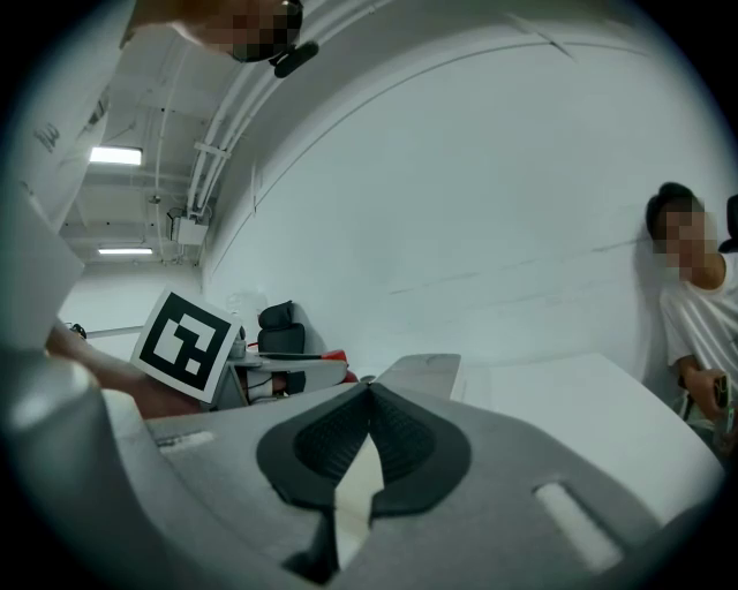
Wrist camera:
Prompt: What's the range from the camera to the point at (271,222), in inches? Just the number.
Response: 46.9

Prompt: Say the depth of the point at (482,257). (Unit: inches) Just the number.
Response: 19.9

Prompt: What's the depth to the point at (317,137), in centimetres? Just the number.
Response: 90.4

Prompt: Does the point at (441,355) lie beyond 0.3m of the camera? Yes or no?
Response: Yes

